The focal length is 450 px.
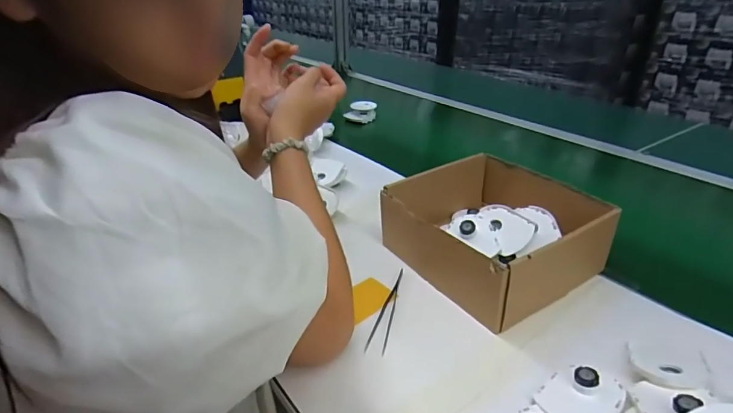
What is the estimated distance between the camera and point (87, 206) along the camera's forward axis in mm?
246

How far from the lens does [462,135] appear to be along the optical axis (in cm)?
287.9

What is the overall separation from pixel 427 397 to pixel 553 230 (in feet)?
0.903

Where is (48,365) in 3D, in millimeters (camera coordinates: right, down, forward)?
(-180, 90, 253)

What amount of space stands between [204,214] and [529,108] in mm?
2580

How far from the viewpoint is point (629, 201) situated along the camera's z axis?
2.222 meters

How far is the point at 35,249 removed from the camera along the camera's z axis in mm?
236

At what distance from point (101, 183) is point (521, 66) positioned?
8.850ft

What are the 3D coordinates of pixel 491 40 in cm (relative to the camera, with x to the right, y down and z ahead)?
(75.7, -100.5, 270.7)

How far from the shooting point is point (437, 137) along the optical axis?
2920 millimetres

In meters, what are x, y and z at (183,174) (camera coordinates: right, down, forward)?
(-0.117, -0.021, 0.286)

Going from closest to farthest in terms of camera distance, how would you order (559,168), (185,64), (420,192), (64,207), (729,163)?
(64,207) < (185,64) < (420,192) < (729,163) < (559,168)

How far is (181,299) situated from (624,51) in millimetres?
2471

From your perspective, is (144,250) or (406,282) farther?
(406,282)

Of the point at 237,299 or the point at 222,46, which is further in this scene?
the point at 222,46

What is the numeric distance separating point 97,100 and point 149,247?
0.092m

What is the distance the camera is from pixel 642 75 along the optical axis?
7.100 feet

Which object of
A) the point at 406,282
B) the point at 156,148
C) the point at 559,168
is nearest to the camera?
the point at 156,148

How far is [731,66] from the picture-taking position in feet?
6.109

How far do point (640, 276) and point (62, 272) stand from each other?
246.0 centimetres

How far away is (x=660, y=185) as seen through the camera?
2036 mm

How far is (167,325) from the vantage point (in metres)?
0.268

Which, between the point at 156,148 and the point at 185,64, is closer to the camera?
the point at 156,148
